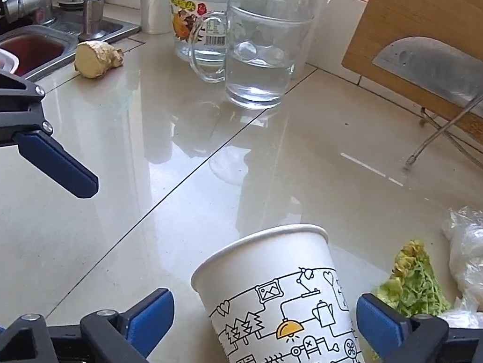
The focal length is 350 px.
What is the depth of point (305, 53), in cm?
36.5
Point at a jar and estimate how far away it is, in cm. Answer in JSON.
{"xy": [208, 2], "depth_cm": 31.4}
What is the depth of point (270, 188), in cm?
26.4
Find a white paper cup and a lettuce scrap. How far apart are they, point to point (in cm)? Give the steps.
White paper cup: pixel (283, 307), depth ≈ 13.4 cm
Lettuce scrap: pixel (414, 283), depth ≈ 18.8 cm
Difference in the image plane ≈ 8.0 cm
Depth difference = 18.8 - 13.4 = 5.4 cm
Total distance = √(difference in the image plane² + depth difference²) = √(8.0² + 5.4²) = 9.7 cm
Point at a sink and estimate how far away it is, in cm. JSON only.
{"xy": [30, 49], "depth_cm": 37.4}
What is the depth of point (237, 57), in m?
0.295
